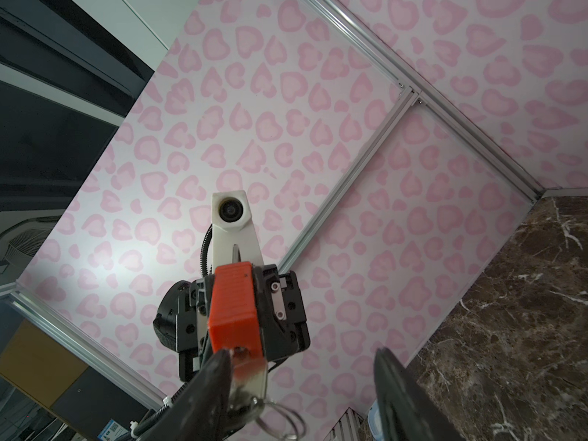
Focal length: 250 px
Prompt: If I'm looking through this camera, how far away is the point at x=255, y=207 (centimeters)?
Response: 66.6 cm.

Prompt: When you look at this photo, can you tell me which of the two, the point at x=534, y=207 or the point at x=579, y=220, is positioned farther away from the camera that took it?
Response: The point at x=534, y=207.

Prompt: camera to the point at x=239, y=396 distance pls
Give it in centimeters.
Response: 10.1 cm.

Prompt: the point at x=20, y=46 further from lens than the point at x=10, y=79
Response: Yes.

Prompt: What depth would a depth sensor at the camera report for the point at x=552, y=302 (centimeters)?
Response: 41.3 cm.

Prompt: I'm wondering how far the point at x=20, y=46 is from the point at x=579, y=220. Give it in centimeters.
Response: 296.2 cm.

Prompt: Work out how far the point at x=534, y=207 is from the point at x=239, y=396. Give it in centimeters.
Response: 76.2 cm.

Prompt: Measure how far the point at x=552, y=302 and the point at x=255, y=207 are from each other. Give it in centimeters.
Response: 63.0 cm.

